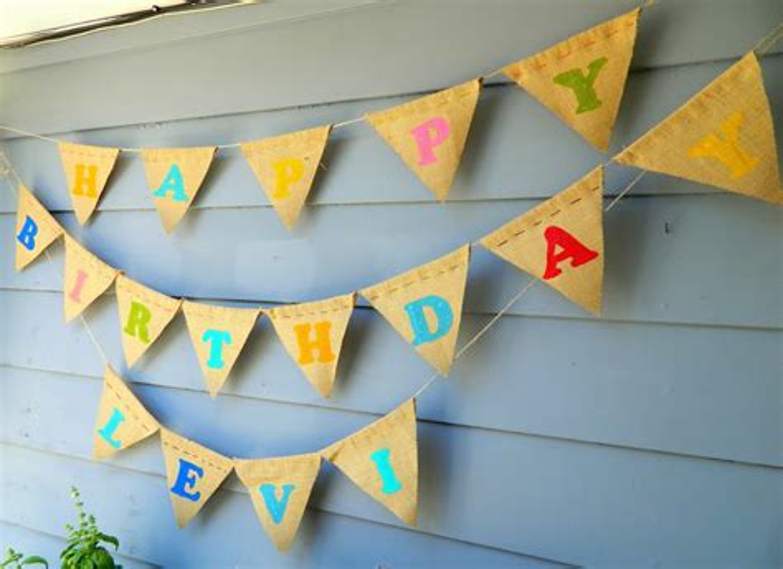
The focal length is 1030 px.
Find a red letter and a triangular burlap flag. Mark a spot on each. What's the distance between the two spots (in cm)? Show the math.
Red letter: pixel (564, 252), depth ≈ 144.0 cm
Triangular burlap flag: pixel (560, 242), depth ≈ 144.1 cm
Offset in the image plane ≈ 1.5 cm
Depth offset = 144.1 - 144.0 = 0.1 cm
Straight-line distance = √(offset in the image plane² + depth offset²) = √(1.5² + 0.1²) = 1.5 cm
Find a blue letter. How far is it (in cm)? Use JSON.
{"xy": [422, 320], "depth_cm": 153.8}
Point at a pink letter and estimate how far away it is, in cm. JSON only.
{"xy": [430, 138], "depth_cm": 154.4}
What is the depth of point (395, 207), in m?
1.627
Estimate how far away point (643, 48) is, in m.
1.428
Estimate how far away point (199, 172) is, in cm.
178.3
